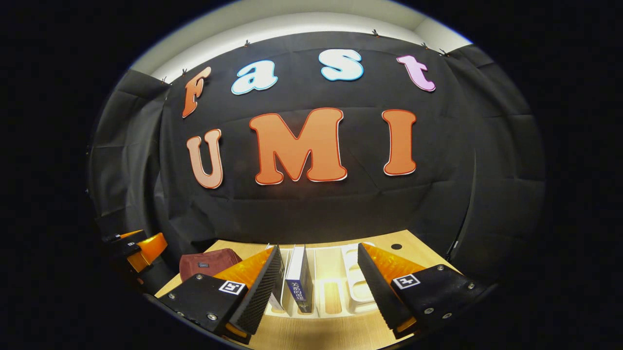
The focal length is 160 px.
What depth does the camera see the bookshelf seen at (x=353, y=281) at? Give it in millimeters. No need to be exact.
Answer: Around 295 mm.
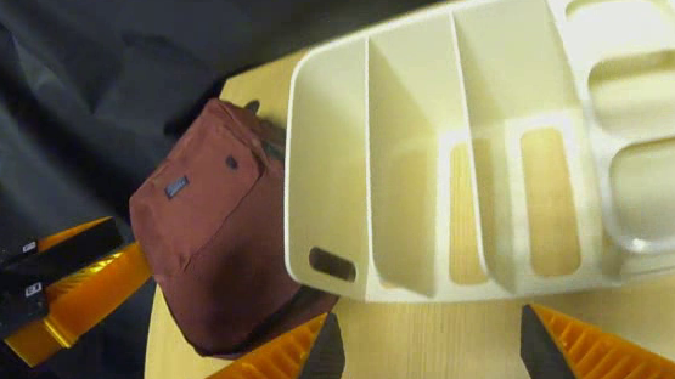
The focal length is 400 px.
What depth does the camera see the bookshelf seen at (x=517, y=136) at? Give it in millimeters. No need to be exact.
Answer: Around 405 mm.
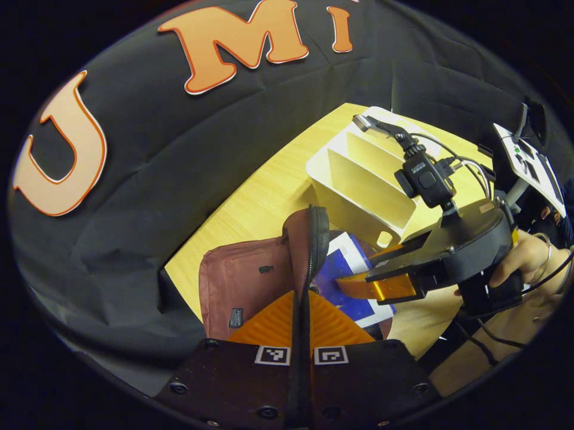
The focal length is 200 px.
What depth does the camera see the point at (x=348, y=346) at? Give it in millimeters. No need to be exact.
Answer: Around 63 mm.
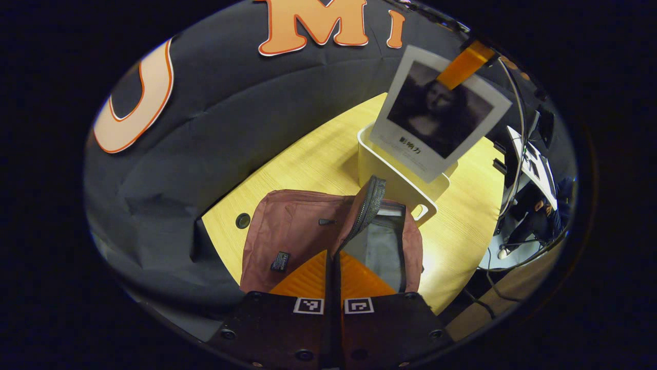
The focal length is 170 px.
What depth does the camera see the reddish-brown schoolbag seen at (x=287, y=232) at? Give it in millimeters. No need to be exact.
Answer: Around 315 mm.
